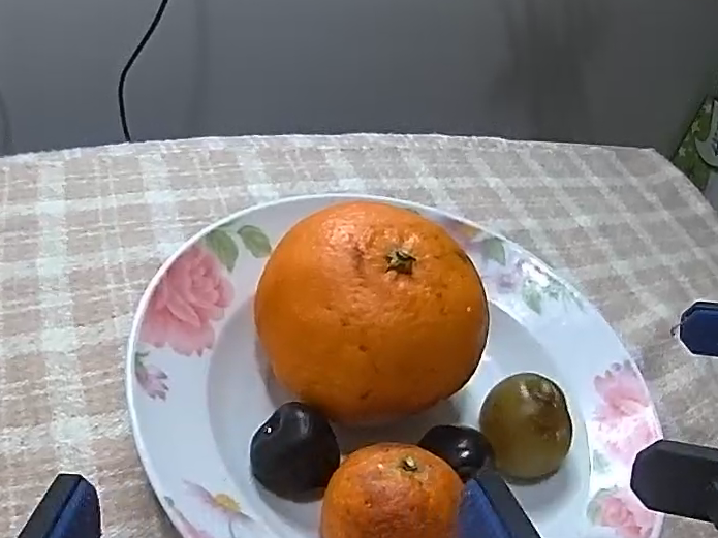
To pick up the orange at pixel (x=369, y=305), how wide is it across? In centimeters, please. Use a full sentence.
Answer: Width-wise, the orange at pixel (x=369, y=305) comes in at 6.8 centimeters.
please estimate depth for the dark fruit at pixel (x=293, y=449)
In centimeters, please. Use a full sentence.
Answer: The distance between the lens and the dark fruit at pixel (x=293, y=449) is 17.4 centimeters.
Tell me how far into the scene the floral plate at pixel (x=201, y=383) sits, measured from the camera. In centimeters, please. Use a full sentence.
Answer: In camera coordinates, the floral plate at pixel (x=201, y=383) has a depth of 18.8 centimeters.
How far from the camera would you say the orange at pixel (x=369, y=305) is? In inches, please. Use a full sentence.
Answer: From the viewpoint of this photo, the orange at pixel (x=369, y=305) is 6.7 inches away.
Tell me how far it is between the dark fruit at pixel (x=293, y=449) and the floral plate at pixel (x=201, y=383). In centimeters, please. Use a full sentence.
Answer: The floral plate at pixel (x=201, y=383) lies at a distance from the dark fruit at pixel (x=293, y=449) of about 3.5 centimeters.
